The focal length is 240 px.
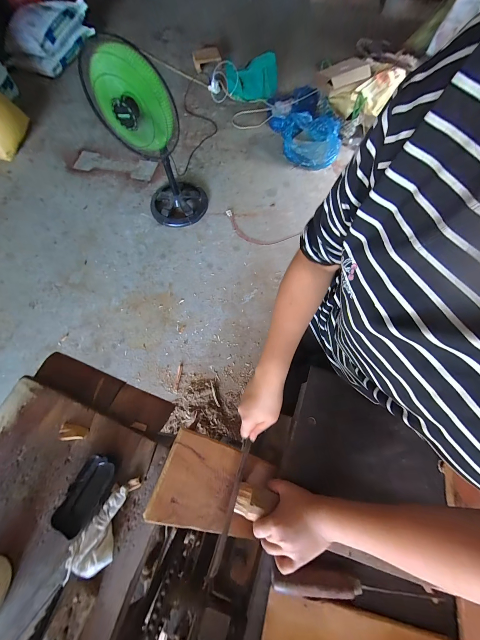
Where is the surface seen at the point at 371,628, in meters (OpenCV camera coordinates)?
(0.204, 0.477, 0.372)

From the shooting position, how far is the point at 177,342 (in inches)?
55.35

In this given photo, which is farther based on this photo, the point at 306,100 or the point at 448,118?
the point at 306,100

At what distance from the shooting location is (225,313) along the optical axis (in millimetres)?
1470

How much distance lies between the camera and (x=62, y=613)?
1.084 feet

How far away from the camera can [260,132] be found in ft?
7.092

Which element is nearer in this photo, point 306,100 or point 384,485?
point 384,485

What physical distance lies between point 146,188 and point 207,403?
5.334ft

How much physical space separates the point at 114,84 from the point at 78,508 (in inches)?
52.56

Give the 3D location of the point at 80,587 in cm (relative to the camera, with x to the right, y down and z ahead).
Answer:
(-22.6, 38.0, 34.2)

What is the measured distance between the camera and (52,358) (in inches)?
19.52

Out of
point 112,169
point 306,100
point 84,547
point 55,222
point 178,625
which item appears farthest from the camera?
point 306,100

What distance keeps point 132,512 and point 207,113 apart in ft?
9.398

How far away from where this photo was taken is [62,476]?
16.05 inches

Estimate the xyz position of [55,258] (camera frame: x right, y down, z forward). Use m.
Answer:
(-1.191, -0.398, 1.551)

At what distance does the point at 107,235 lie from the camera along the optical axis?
65.13 inches

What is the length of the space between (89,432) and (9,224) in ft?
6.274

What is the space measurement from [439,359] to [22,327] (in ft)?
6.172

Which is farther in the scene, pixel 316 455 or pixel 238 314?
pixel 238 314

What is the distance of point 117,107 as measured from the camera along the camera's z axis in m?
1.001

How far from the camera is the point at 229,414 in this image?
1.263 metres

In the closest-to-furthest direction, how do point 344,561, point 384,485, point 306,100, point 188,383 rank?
point 344,561, point 384,485, point 188,383, point 306,100

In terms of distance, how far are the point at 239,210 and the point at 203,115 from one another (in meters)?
1.167
